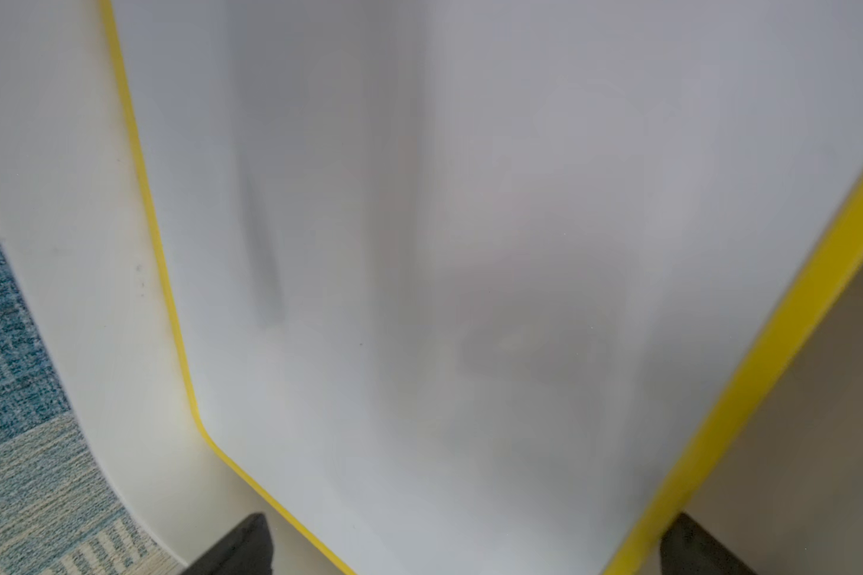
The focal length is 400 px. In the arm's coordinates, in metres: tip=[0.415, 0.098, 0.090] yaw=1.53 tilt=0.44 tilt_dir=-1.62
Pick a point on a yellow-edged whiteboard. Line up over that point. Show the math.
Yellow-edged whiteboard: pixel (460, 211)
Spot straight below the gripper: (505, 471)
Error right in the image ≈ -0.013 m
Error up in the image ≈ 0.069 m
Image right, in the arm's axes = (cos(yaw), sin(yaw)) = (cos(1.53), sin(1.53)) = (0.041, 0.999)
Image up, in the arm's axes = (-sin(yaw), cos(yaw)) = (-0.999, 0.041)
Move = error right * image right + error up * image up = -0.013 * (0.041, 0.999) + 0.069 * (-0.999, 0.041) = (-0.069, -0.010) m
New position = tip + move = (0.415, 0.098) + (-0.069, -0.010) = (0.346, 0.088) m
Distance to move = sqrt((-0.069)^2 + (-0.010)^2) = 0.070 m
Already lined up (within 0.02 m)? 0.070 >= 0.02, so no
